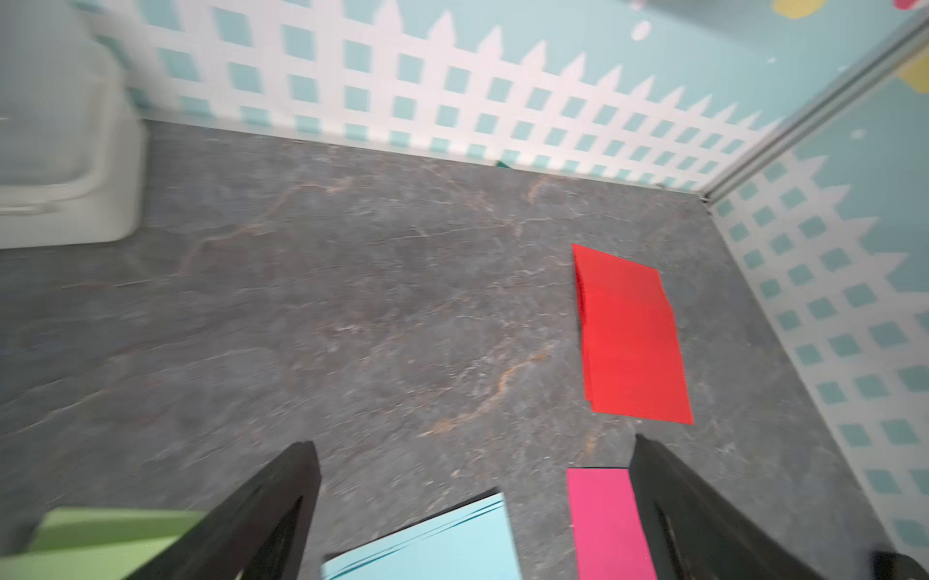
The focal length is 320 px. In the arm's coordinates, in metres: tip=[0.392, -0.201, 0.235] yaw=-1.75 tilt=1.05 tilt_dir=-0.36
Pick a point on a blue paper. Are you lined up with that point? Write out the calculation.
Blue paper: at (432, 546)
Spot straight below the gripper: (389, 485)
Offset right in the picture ≈ 0.040 m
Offset up in the picture ≈ -0.040 m
Picture right, in the arm's axes = (cos(yaw), sin(yaw)) = (cos(-1.75), sin(-1.75)) = (-0.178, -0.984)
Picture up, in the arm's axes = (-sin(yaw), cos(yaw)) = (0.984, -0.178)
Move = offset right × picture right + offset up × picture up = 0.040 × (-0.178, -0.984) + (-0.040) × (0.984, -0.178) = (-0.046, -0.032) m
Goal = tip + move = (0.392, -0.201) + (-0.046, -0.032) = (0.346, -0.233) m
Distance to move = √((-0.046)² + (-0.032)²) = 0.056 m
Lined up (within 0.02 m)? 0.056 ≥ 0.02, so no
